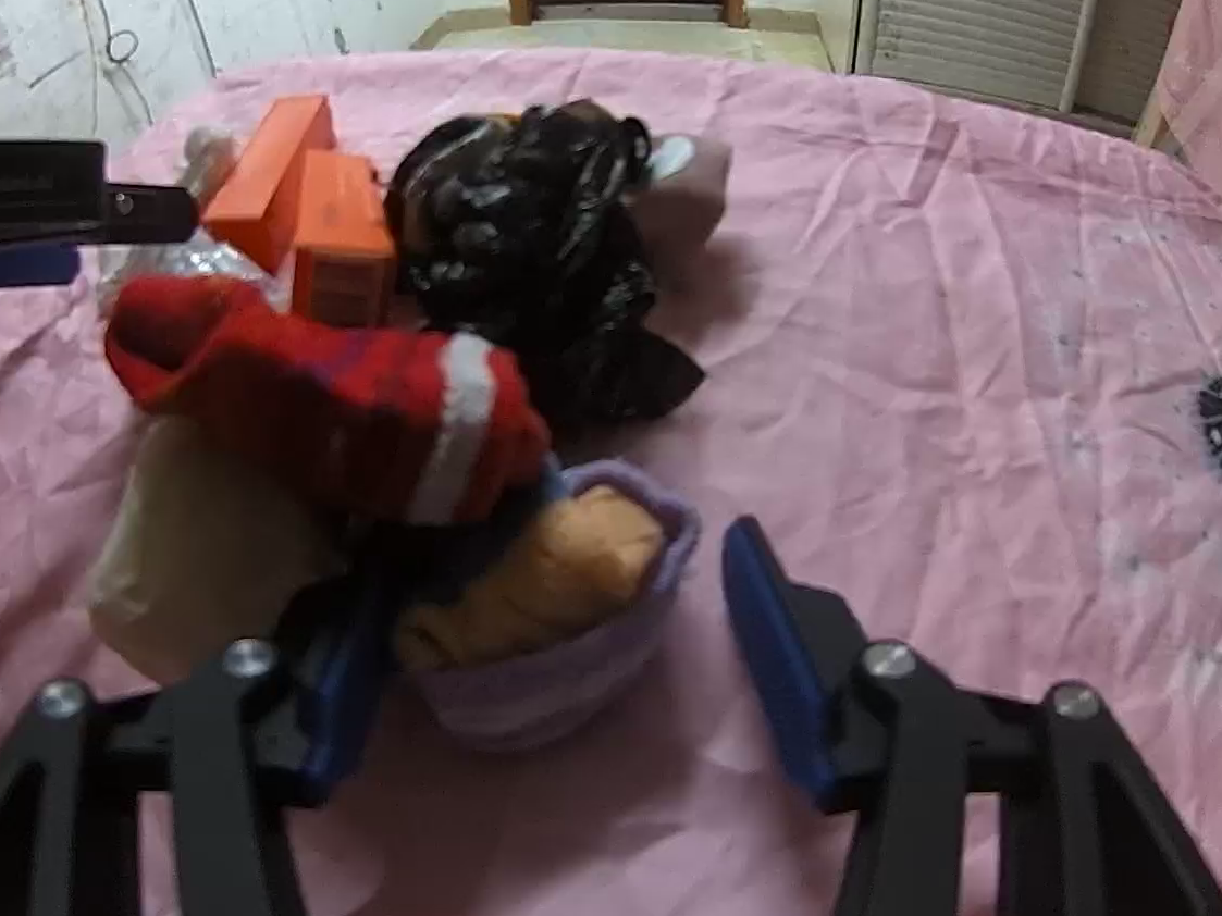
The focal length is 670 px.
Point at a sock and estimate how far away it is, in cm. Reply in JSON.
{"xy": [383, 424], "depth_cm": 7.7}
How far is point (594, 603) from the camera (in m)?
0.088
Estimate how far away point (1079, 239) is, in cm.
18.3
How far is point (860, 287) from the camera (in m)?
0.177
